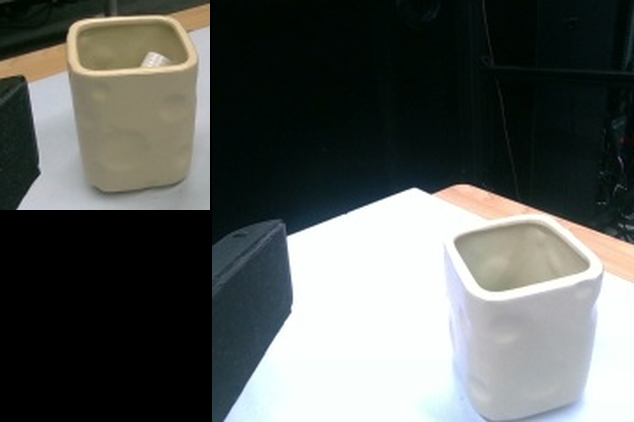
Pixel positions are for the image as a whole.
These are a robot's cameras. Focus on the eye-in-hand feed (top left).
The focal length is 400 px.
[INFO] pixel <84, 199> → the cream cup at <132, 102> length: 9.6 cm
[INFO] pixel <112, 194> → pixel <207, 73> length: 20.2 cm
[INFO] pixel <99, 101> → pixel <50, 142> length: 12.9 cm
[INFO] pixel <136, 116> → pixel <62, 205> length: 9.6 cm
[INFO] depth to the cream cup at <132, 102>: 25.6 cm
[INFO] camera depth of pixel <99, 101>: 25.7 cm
